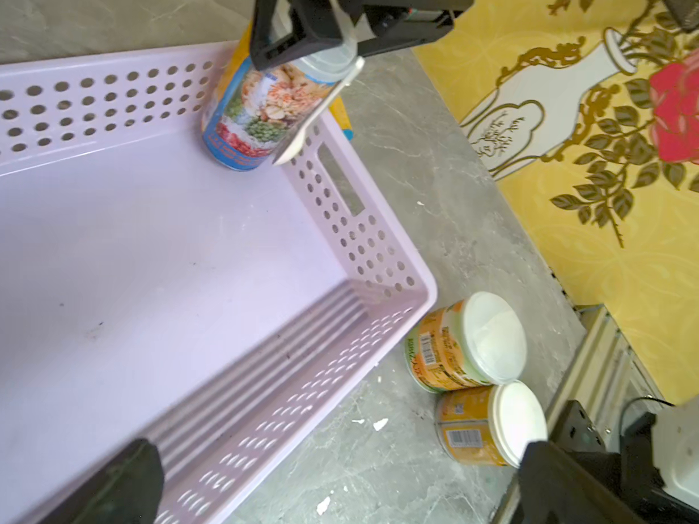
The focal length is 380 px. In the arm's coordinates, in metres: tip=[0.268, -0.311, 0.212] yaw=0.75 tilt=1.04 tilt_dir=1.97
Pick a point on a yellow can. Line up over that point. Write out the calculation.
Yellow can: at (488, 420)
Spot straight below the gripper: (178, 457)
Gap right in the image ≈ 0.235 m
Gap up in the image ≈ 0.026 m
Image right, in the arm's axes = (cos(yaw), sin(yaw)) = (cos(0.75), sin(0.75)) = (0.732, 0.682)
Image up, in the arm's axes = (-sin(yaw), cos(yaw)) = (-0.682, 0.732)
Move = gap right * image right + gap up * image up = 0.235 * (0.732, 0.682) + 0.026 * (-0.682, 0.732) = (0.154, 0.179) m
New position = tip + move = (0.268, -0.311) + (0.154, 0.179) = (0.422, -0.132) m
Length of the move = sqrt(0.154^2 + 0.179^2) = 0.236 m
Lined up before the move (within 0.02 m)? 0.236 >= 0.02, so no
